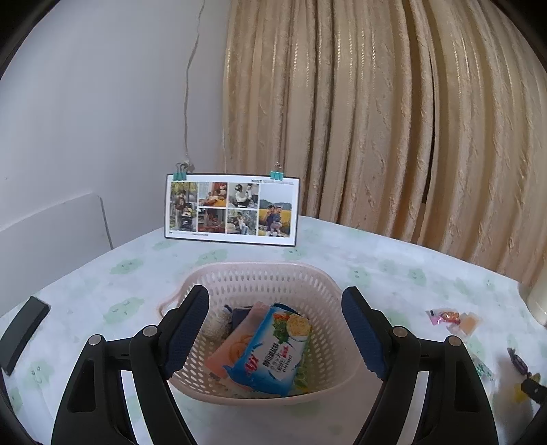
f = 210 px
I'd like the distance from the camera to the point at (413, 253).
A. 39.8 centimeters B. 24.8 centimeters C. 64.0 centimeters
A
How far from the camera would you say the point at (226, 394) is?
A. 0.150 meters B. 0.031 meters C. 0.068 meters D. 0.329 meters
A
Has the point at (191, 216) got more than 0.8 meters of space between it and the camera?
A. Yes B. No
B
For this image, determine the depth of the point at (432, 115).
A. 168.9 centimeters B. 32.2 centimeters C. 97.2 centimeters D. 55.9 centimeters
D
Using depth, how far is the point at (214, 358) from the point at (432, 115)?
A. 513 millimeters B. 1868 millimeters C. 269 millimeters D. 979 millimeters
D
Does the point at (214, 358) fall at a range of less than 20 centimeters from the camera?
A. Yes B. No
A
